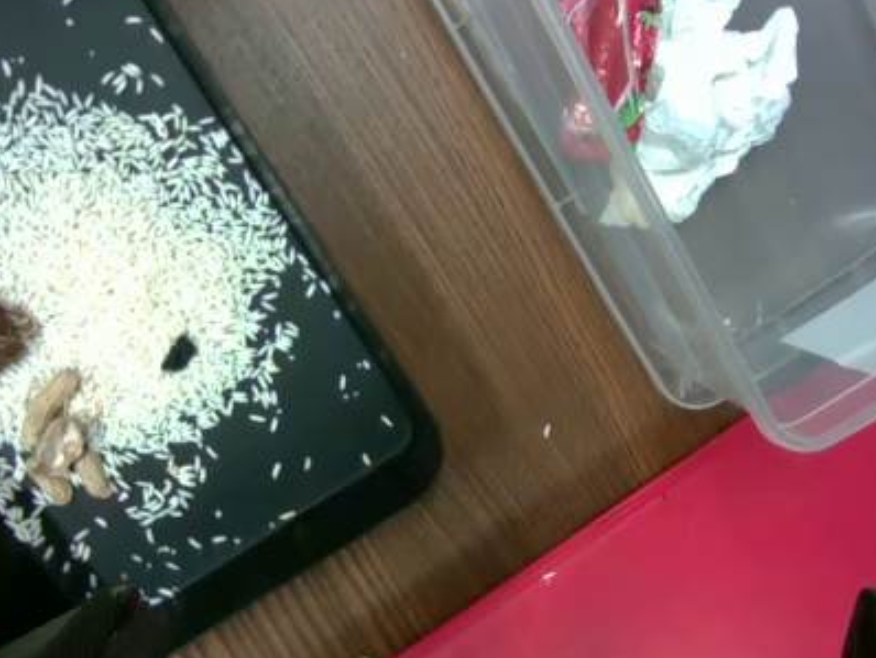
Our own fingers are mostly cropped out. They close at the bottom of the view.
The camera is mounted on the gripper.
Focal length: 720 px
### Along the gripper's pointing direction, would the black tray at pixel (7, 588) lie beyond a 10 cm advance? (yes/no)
Yes

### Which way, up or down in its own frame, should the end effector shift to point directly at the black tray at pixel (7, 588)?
Down

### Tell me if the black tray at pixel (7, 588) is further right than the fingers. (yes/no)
No

